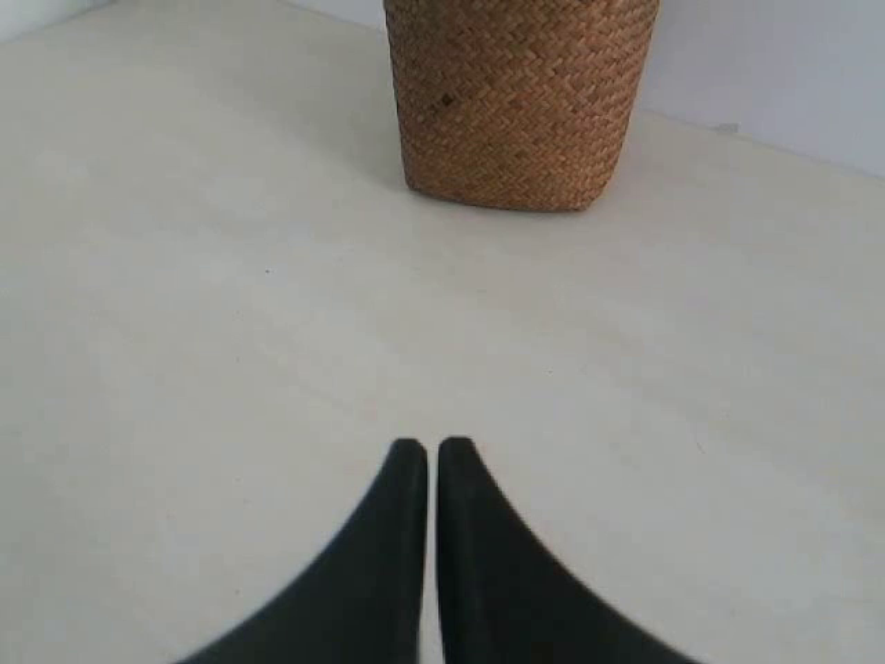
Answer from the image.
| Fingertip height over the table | 9.6 inches |
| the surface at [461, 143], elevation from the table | 2.7 inches |
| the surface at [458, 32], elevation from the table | 6.2 inches |
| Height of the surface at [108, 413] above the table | 0.0 inches |
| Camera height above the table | 13.8 inches |
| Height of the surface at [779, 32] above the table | 4.2 inches |
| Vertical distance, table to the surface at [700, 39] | 3.4 inches |
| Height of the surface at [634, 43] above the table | 5.5 inches |
